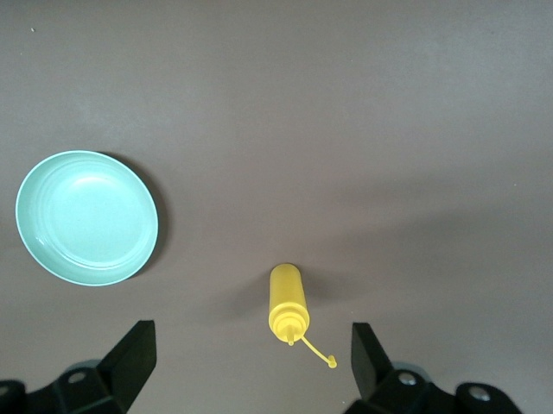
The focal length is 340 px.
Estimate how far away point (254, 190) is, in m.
0.49
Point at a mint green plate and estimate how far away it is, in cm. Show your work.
Pixel: (87, 216)
Edge pixels: (34, 166), (137, 269)
Apparent size = √((137 − 34)² + (269 − 166)²) = 146 px
True size ≈ 19.8 cm
Depth = focal length × true size ÷ apparent size = 340 × 19.8 ÷ 146 = 46.1 cm
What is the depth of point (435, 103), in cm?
47.1
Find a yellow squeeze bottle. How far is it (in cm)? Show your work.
Pixel: (289, 316)
Edge pixels: (272, 330), (309, 315)
Apparent size = √((309 − 272)² + (330 − 315)²) = 40 px
True size ≈ 4.6 cm
Depth = focal length × true size ÷ apparent size = 340 × 4.6 ÷ 40 = 39.1 cm
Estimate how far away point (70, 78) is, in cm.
45.6
